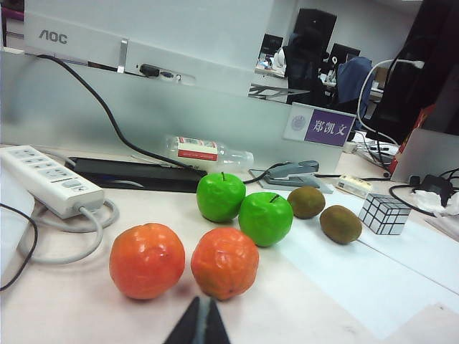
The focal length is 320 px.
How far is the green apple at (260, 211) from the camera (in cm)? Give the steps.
Actual span ≈ 7.7 cm
Edge pixels: (245, 198), (285, 234)
Span in the image = √((285 − 245)² + (234 − 198)²) = 54 px
Distance from the camera = focal length × actual span / span in the image = 320 × 7.7 / 54 = 45.6 cm
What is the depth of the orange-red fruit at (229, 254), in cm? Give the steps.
Actual span ≈ 7.6 cm
Edge pixels: (209, 295), (241, 232)
Span in the image = √((241 − 209)² + (295 − 232)²) = 71 px
Distance from the camera = focal length × actual span / span in the image = 320 × 7.6 / 71 = 34.3 cm
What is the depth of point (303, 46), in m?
2.275
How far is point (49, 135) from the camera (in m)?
0.621
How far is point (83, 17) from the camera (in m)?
0.734
